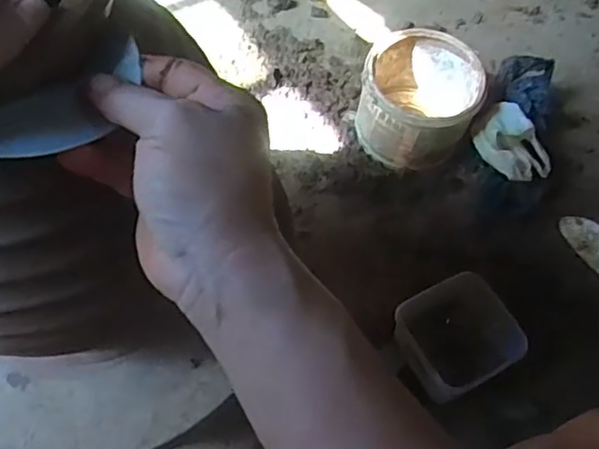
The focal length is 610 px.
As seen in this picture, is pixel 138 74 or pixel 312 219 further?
pixel 312 219

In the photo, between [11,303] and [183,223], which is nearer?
[183,223]

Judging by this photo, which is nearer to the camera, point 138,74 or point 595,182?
point 138,74

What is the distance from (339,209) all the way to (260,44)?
1.139 ft

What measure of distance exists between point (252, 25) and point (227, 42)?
5.7cm

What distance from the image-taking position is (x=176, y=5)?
3.649 ft

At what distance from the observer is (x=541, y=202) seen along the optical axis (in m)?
0.980

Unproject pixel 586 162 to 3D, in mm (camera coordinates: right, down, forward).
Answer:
(468, -100, 997)

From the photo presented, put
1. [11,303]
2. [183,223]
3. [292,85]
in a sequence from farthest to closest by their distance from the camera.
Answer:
[292,85] > [11,303] > [183,223]

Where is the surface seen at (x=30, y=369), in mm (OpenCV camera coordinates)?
(-237, 128, 539)

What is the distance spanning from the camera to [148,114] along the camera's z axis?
0.909 ft

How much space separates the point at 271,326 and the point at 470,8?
3.344 feet

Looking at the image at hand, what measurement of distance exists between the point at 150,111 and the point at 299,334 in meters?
0.121

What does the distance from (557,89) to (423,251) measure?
1.431 ft

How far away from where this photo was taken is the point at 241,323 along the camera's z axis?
0.276 metres

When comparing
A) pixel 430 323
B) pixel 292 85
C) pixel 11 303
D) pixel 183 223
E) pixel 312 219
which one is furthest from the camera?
pixel 292 85

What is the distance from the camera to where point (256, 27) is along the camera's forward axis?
3.582 ft

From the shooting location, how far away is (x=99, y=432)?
516 millimetres

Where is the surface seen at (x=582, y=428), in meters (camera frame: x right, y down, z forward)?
(0.207, 0.148, 0.446)

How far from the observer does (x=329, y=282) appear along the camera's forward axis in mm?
879

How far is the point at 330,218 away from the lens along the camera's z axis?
92.8 centimetres

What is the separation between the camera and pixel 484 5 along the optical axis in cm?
113.6

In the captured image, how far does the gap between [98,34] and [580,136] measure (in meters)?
0.908
